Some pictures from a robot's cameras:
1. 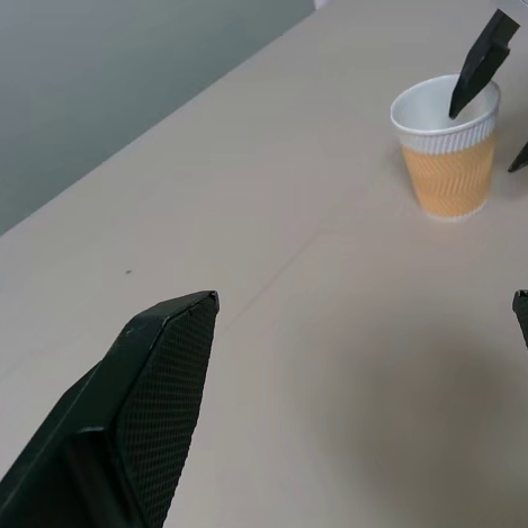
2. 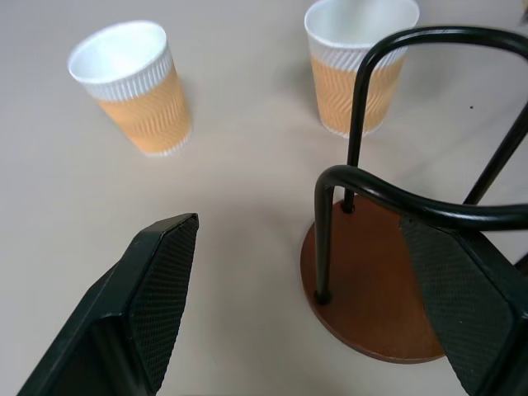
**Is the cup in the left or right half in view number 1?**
right

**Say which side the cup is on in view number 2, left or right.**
left

